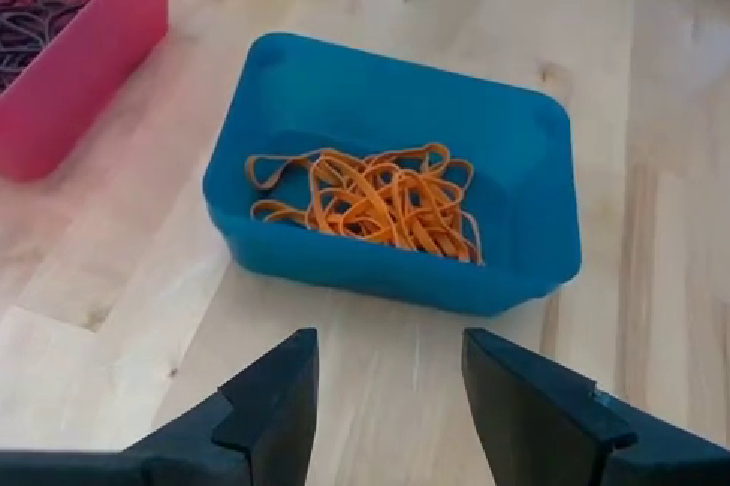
- How would you describe where the red basket @ (15, 135) is, relative to the fingers, on all three gripper axes?
[a] left: 18.0 cm / up: 3.9 cm / forward: 15.8 cm [b] right: 18.0 cm / down: 3.9 cm / forward: 15.8 cm [c] left: 18.0 cm / down: 3.9 cm / forward: 15.8 cm [d] right: 18.0 cm / up: 3.9 cm / forward: 15.8 cm
- [a]
- Determine the left-right offset of the blue basket @ (334, 96) from the fingertips. I need it in cm.
- Left: 1.9 cm
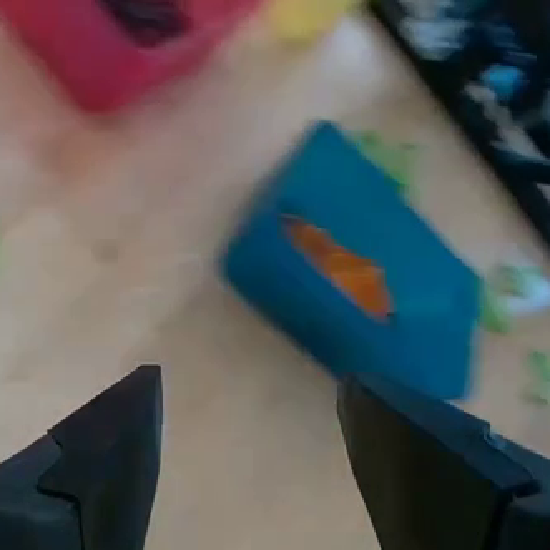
- How would you describe where the red basket @ (107, 68) is, relative to the fingers, on all three gripper axes?
[a] left: 6.5 cm / down: 7.7 cm / forward: 23.3 cm [b] right: 6.5 cm / up: 7.7 cm / forward: 23.3 cm [c] right: 6.5 cm / down: 7.7 cm / forward: 23.3 cm [d] left: 6.5 cm / up: 7.7 cm / forward: 23.3 cm
- [d]
- Determine the left-right offset of the cut-off blue basket @ (328, 188) from the fingertips.
[a] left: 8.4 cm [b] right: 8.4 cm
- [b]
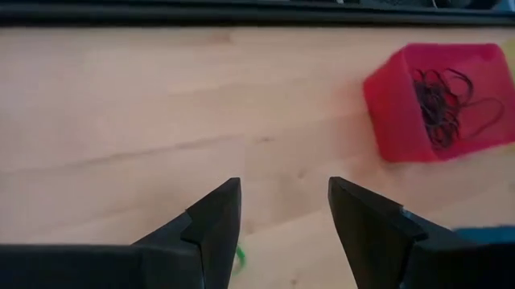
- How would you describe where the red basket @ (476, 59) is, relative to the fingers, on all three gripper axes?
[a] right: 28.1 cm / down: 4.8 cm / forward: 27.1 cm [b] left: 28.1 cm / up: 4.8 cm / forward: 27.1 cm [c] right: 28.1 cm / up: 4.8 cm / forward: 27.1 cm [d] left: 28.1 cm / down: 4.8 cm / forward: 27.1 cm
- [c]
